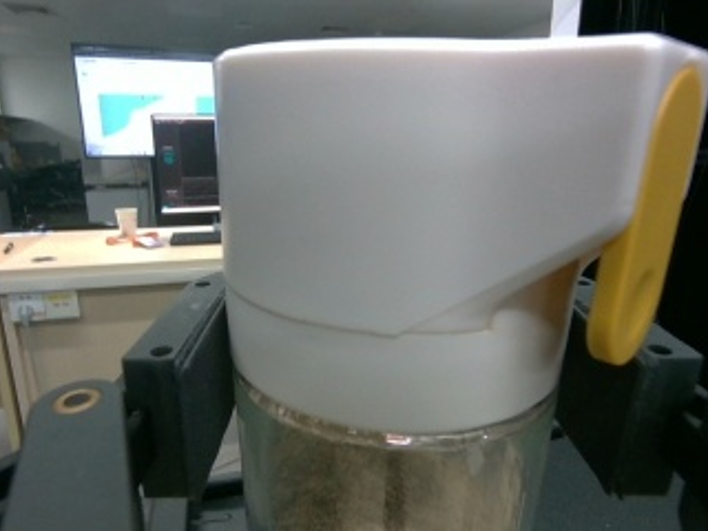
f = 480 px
Find the distance between the jar at (401, 277) and the camera. Report lengths in centimeters. Round it. Return JSON.
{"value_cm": 6}
Find the distance between point (372, 503) and the camera. Report lengths in centimeters. Round it. Return JSON.
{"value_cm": 7}
Find the distance between point (47, 125) and the camera. Report lengths in centimeters. Round it. Return JSON.
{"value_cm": 440}
Find the distance between point (127, 279) and the camera. Report lengths in centimeters. Round it. Return JSON.
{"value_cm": 133}
Find the distance between point (36, 21) and the camera. Report lengths in centimeters. Round it. Return JSON.
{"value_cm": 416}
Find the distance between point (98, 357) and the camera. Report lengths in centimeters. Round it. Return JSON.
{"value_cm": 138}
